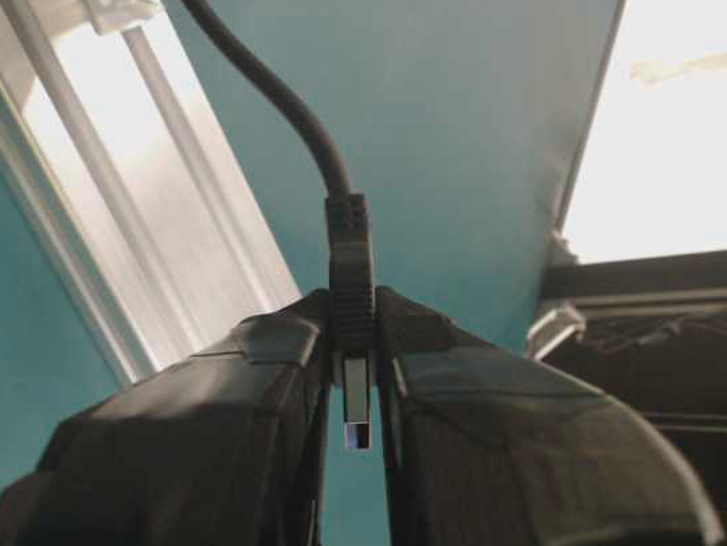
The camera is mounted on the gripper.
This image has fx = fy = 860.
Q1. Hey, which is nearer the camera, point (x=92, y=307) or point (x=429, y=47)?
A1. I'd say point (x=92, y=307).

Q2. From the camera's viewpoint, is point (x=215, y=272) closer in than point (x=573, y=289)?
A2. Yes

Q3. Next: depth of point (x=566, y=265) minus depth of point (x=151, y=301). Measure in centimetres.
A3. By about 17.0 cm.

Q4. Where along the depth axis is point (x=383, y=117), counting from the camera in centimetres?
A4. I'd say 36.3 cm.

